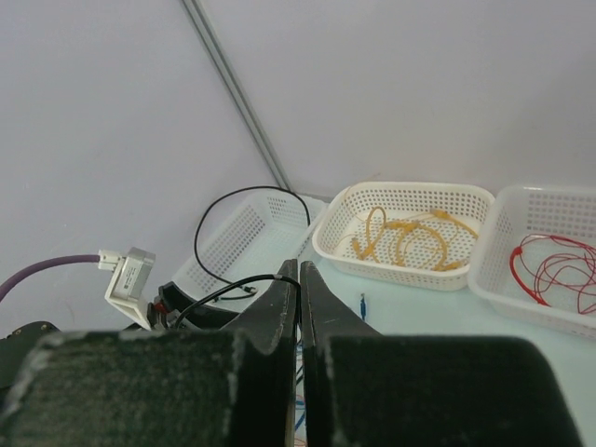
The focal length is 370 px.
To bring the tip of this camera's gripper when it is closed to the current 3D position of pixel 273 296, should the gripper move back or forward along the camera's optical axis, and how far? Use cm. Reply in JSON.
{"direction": "back", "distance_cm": 4.7}

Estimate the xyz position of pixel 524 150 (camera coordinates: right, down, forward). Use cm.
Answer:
(38.8, -13.1, 62.8)

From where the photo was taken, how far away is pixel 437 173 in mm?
773

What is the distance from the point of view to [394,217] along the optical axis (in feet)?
2.856

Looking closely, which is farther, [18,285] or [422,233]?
[422,233]

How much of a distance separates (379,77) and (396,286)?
408mm

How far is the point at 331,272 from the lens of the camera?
32.73 inches

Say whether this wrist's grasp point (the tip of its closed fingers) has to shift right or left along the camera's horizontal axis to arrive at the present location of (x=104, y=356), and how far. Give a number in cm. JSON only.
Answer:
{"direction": "left", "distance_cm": 1.7}

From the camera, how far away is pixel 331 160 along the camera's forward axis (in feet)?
3.060

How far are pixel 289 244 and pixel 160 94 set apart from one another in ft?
1.511

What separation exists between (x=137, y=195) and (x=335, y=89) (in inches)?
19.12

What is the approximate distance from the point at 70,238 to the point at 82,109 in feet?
0.826

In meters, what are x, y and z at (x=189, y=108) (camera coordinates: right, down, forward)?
(-0.266, -0.277, 0.855)

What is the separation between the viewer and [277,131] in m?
0.966

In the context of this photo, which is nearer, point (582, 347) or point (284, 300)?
point (284, 300)

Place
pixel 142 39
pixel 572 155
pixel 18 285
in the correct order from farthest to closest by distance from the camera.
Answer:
1. pixel 142 39
2. pixel 18 285
3. pixel 572 155

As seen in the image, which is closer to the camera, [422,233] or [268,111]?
[422,233]

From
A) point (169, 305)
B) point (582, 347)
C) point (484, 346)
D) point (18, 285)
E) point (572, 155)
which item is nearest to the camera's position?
point (484, 346)

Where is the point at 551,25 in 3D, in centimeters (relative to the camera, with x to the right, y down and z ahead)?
(33.4, -26.8, 48.2)

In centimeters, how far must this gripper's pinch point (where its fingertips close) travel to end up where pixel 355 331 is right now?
7.4

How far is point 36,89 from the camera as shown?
2.066 ft

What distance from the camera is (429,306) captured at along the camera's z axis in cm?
68.1

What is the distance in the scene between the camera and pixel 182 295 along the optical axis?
1.321ft

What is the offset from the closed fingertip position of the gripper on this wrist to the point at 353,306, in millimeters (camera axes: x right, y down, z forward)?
(106, 149, 595)

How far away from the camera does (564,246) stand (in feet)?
2.148

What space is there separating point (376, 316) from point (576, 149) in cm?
44.1

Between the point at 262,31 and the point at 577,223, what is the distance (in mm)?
711
